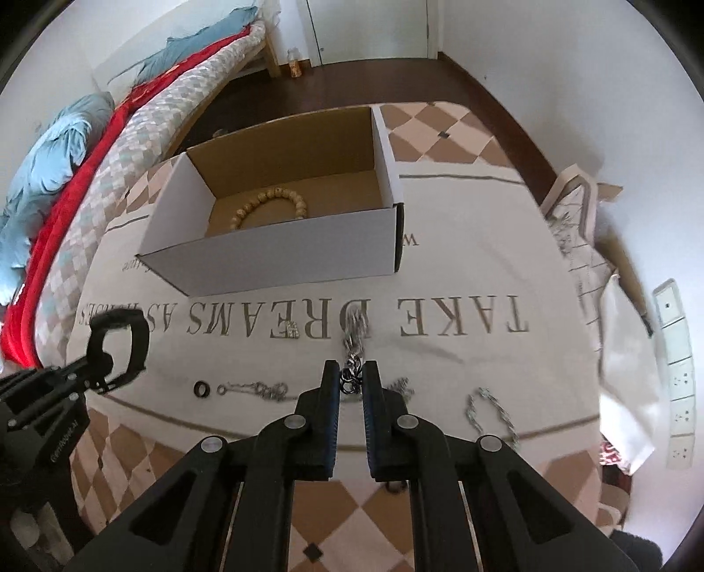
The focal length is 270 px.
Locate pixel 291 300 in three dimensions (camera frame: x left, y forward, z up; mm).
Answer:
(43, 195, -1)

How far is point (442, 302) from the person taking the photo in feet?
0.59

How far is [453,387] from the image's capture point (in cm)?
15.7

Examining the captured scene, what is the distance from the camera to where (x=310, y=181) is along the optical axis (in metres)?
0.24

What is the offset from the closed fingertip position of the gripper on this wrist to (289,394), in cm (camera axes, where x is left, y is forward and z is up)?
(4.1, 3.9, -2.6)

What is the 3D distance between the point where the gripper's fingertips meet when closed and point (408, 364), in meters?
0.05

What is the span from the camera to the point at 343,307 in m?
0.19

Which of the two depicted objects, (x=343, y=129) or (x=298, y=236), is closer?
(x=298, y=236)

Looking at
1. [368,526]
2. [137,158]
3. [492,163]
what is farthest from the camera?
[137,158]

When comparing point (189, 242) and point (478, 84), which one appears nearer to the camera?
point (189, 242)

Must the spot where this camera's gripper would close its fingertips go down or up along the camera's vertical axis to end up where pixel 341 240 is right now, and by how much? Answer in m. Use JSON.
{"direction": "up", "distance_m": 0.069}

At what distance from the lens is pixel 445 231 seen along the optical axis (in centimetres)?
20.3

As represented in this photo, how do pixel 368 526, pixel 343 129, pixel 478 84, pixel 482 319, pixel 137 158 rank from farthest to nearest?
pixel 478 84 → pixel 137 158 → pixel 343 129 → pixel 482 319 → pixel 368 526

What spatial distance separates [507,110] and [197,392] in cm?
143.7

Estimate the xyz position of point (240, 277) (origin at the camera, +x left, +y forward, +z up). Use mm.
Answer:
(78, 182, 15)

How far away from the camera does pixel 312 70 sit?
141.3 cm

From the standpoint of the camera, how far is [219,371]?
7.07 inches

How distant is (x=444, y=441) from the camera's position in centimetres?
6.3

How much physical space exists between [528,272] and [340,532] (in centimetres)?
23.2

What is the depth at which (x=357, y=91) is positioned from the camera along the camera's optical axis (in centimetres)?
115.9

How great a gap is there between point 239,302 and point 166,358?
85 mm

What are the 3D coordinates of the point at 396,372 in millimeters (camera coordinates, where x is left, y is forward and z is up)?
(-29, 166, -46)

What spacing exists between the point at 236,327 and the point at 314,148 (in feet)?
0.54

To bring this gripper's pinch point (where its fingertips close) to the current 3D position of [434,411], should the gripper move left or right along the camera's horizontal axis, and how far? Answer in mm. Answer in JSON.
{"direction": "right", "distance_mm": 51}

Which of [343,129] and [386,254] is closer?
[386,254]

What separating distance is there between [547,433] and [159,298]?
34.2 centimetres

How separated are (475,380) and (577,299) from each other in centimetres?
12.0
